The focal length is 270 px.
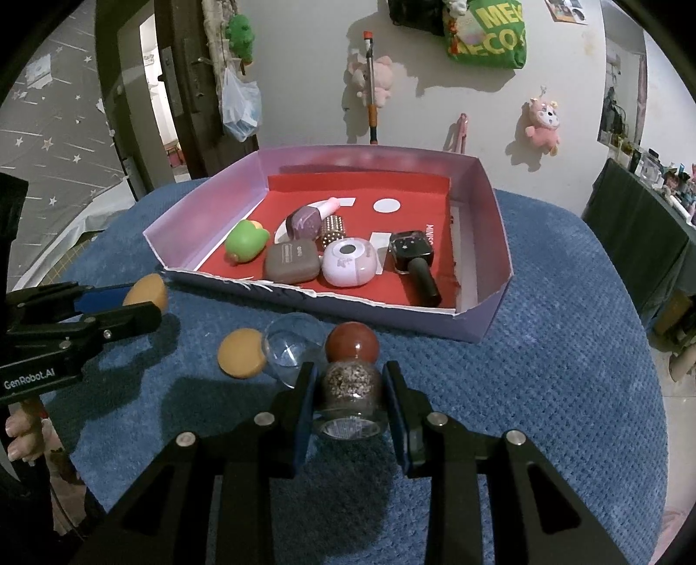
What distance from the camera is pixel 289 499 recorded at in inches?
4.64

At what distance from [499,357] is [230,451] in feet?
0.582

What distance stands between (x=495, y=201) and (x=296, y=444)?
0.702 feet

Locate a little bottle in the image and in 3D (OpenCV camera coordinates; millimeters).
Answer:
(350, 387), at (1, 34, 103)

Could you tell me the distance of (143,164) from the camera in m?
1.510

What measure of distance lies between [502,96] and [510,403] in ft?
4.035

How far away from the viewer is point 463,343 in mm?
179

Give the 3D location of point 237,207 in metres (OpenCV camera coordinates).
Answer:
(-0.156, -0.131, 0.334)

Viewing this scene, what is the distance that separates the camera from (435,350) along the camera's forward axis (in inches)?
7.03

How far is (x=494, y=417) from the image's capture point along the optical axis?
0.139m

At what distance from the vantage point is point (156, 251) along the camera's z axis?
8.86 inches

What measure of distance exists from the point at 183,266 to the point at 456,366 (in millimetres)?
293

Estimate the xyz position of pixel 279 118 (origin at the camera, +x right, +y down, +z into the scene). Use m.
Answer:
(-0.365, -0.960, 1.122)

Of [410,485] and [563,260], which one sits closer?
[410,485]

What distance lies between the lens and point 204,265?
26.1 cm

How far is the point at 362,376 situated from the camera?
10.6 centimetres

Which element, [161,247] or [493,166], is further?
[493,166]

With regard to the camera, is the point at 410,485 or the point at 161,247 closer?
the point at 410,485

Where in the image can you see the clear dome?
(289,348)
